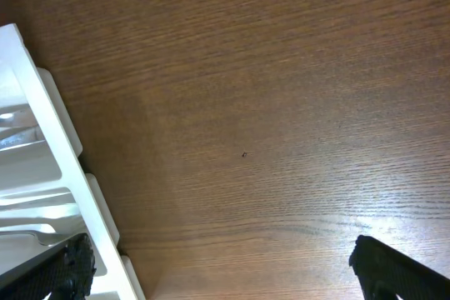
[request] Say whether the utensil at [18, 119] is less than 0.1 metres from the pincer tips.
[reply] No.
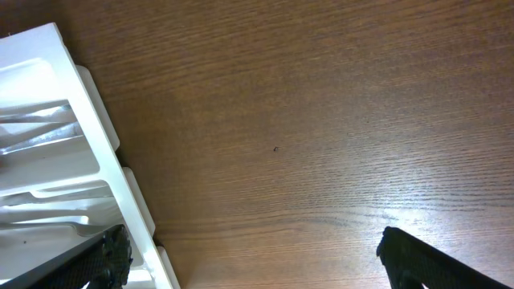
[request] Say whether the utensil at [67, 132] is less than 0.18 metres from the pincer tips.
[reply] No.
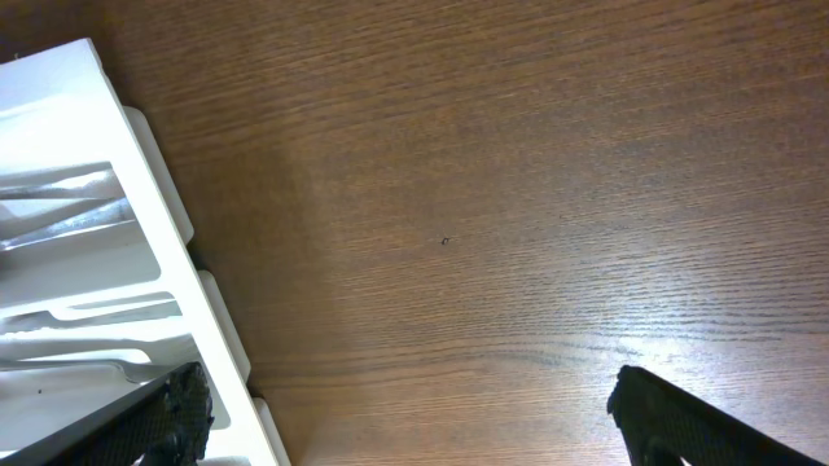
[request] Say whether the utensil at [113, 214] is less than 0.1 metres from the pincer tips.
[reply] No.
